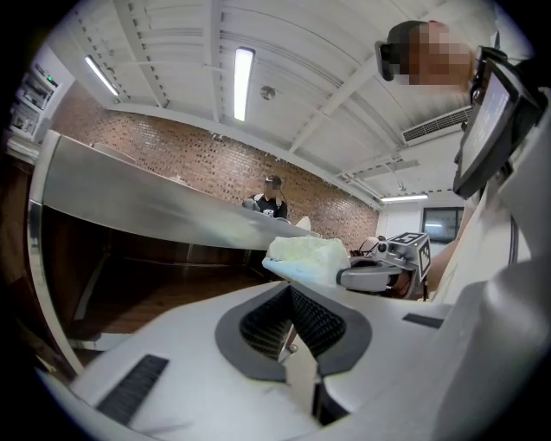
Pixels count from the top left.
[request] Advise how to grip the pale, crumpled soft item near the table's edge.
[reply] Pinch it gently, without tearing
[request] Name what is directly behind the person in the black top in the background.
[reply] A brick wall
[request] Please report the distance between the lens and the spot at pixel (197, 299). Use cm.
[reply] From the look of it, the spot at pixel (197, 299) is 34 centimetres from the camera.
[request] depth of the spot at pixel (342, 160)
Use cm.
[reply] The estimated depth of the spot at pixel (342, 160) from the camera is 252 centimetres.
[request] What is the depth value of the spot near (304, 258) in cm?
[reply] Relative to the camera, the spot near (304, 258) sits at a depth of 19 centimetres.
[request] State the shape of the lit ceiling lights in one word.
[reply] Rectangular
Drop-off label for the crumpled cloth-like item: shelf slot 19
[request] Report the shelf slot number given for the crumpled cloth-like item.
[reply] Shelf slot 19
